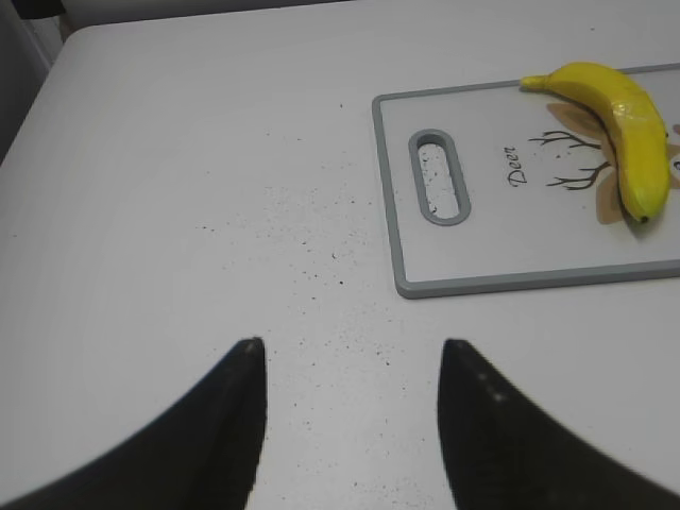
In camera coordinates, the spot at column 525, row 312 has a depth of 36.2 centimeters.
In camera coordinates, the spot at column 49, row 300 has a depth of 40.4 centimeters.
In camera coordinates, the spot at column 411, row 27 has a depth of 58.4 centimeters.
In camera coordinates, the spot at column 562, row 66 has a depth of 52.0 centimeters.
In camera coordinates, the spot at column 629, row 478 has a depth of 6.8 centimeters.
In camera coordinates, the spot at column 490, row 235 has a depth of 39.6 centimeters.
